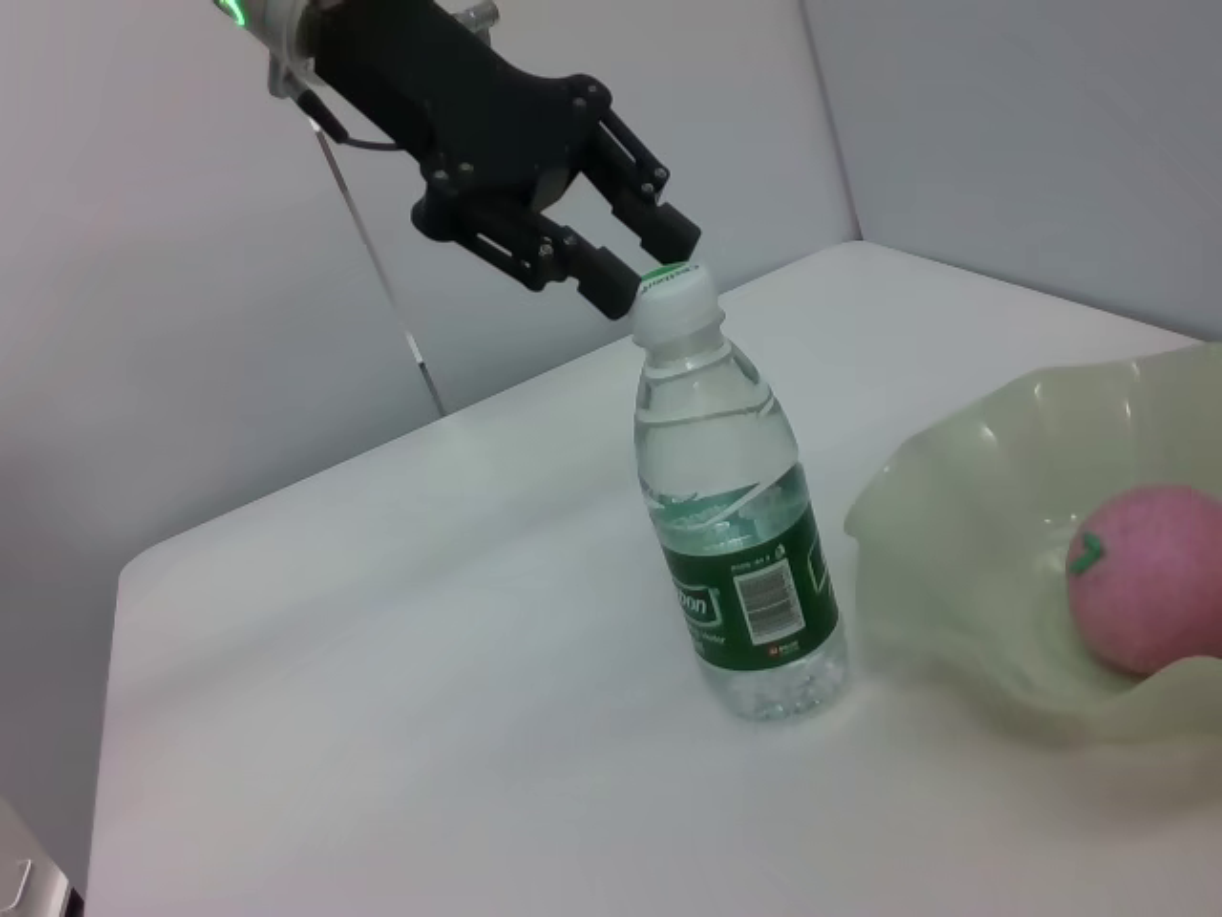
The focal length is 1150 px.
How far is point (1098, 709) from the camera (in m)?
0.34
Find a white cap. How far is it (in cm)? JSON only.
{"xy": [676, 306], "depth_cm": 38.5}
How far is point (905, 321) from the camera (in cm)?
74.7
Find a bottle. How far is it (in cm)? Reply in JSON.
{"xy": [722, 482], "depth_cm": 40.5}
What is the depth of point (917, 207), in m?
0.81
